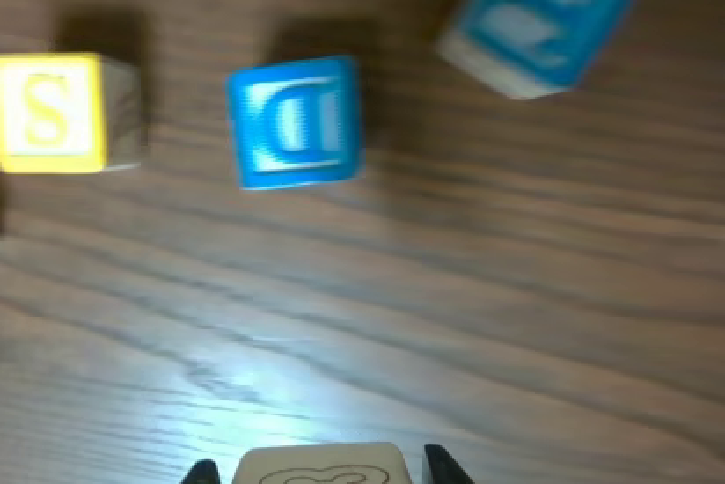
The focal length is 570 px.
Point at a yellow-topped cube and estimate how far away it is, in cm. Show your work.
Position in the image: (65, 95)
Opposite edges: (62, 53), (62, 173)
Size in the image = 173 - 53 = 120 px
True size ~ 3.1 cm
Distance from the camera = focal length * true size / size in the image = 570 * 3.1 / 120 = 14.7 cm
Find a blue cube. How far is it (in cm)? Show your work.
Position in the image: (292, 99)
Opposite edges: (232, 131), (359, 116)
Size in the image = sqrt((359 - 232)**2 + (131 - 116)**2) = 128 px
True size ~ 3.3 cm
Distance from the camera = focal length * true size / size in the image = 570 * 3.3 / 128 = 14.7 cm
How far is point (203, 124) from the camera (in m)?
0.18
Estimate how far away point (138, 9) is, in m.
0.17
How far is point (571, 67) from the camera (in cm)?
13.6
